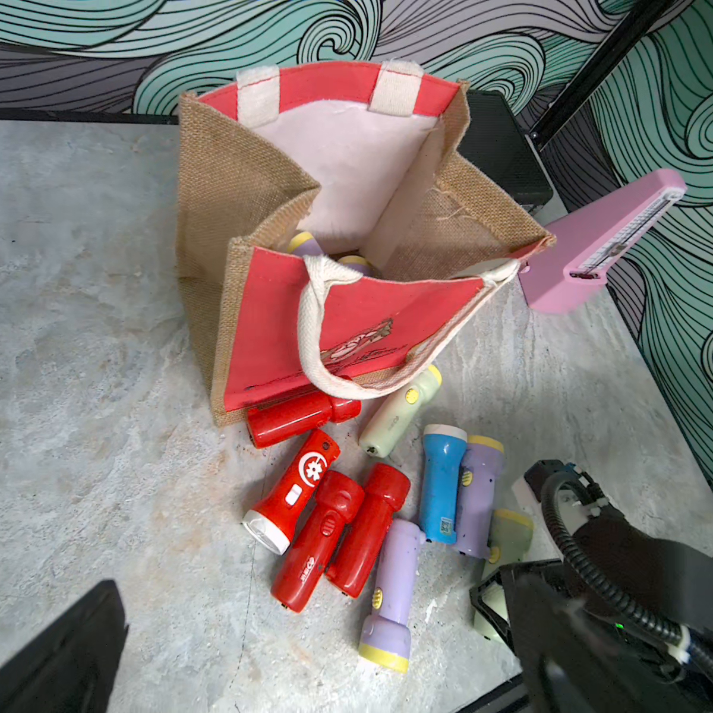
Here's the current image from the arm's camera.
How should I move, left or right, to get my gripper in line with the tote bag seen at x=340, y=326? Right, I think.
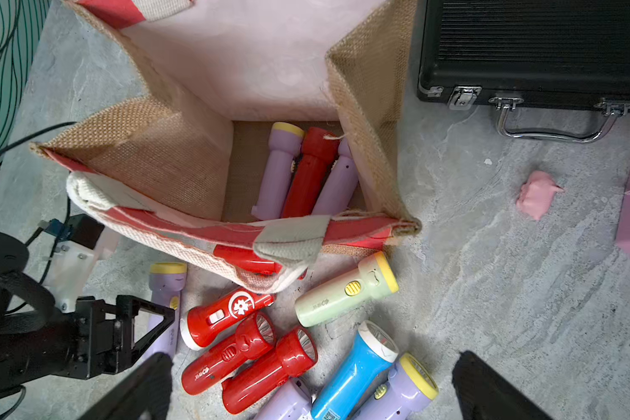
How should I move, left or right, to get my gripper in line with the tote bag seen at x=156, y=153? Left, I think.
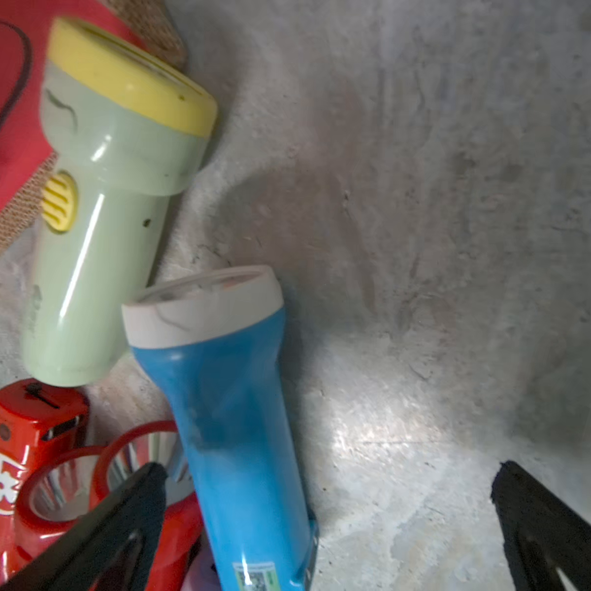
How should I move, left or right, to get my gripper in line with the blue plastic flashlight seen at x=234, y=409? Left, I think.
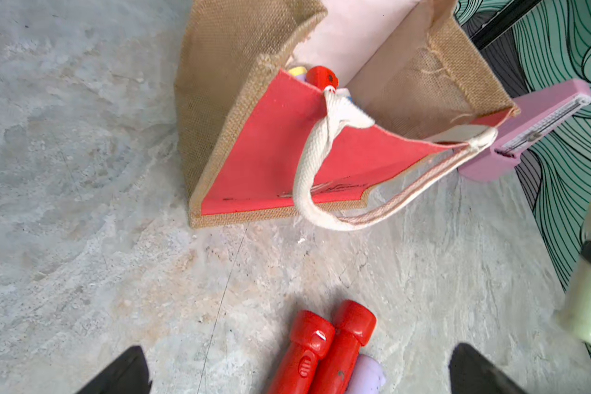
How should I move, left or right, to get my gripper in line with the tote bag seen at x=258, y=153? Left, I think.
